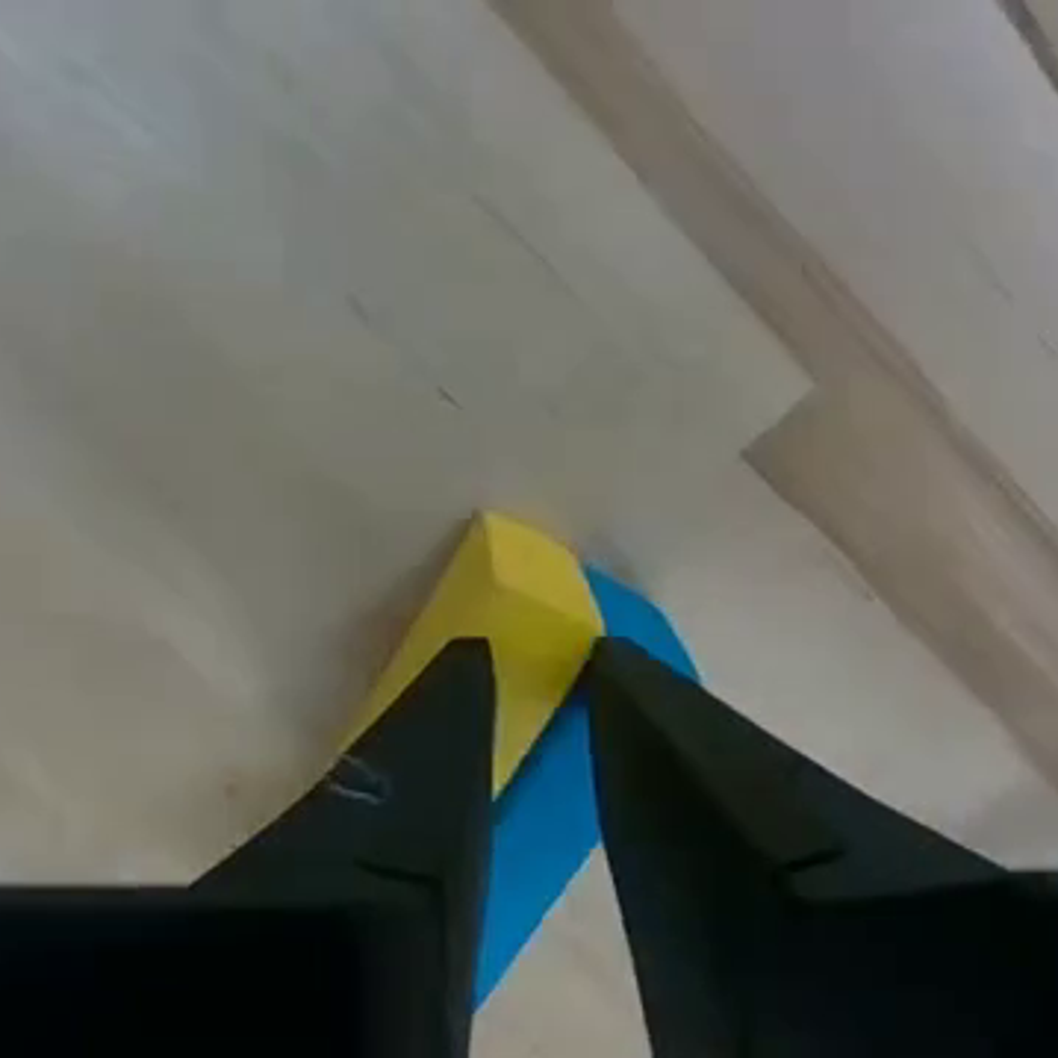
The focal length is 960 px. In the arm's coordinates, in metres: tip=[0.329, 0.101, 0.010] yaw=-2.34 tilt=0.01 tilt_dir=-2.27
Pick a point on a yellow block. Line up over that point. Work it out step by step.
Yellow block: pixel (514, 599)
Spot straight below the gripper: (559, 672)
Gap right in the picture ≈ -0.006 m
Gap up in the picture ≈ 0.009 m
Picture right, in the arm's axes = (cos(yaw), sin(yaw)) = (cos(-2.34), sin(-2.34)) = (-0.696, -0.718)
Picture up, in the arm's axes = (-sin(yaw), cos(yaw)) = (0.718, -0.696)
Move = gap right × picture right + gap up × picture up = -0.006 × (-0.696, -0.718) + 0.009 × (0.718, -0.696) = (0.011, -0.002) m
Target = tip + move = (0.329, 0.101) + (0.011, -0.002) = (0.340, 0.099) m
Length of the move = √(0.011² + (-0.002)²) = 0.011 m
Lined up before moving (within 0.02 m)? 0.011 < 0.02, so yes
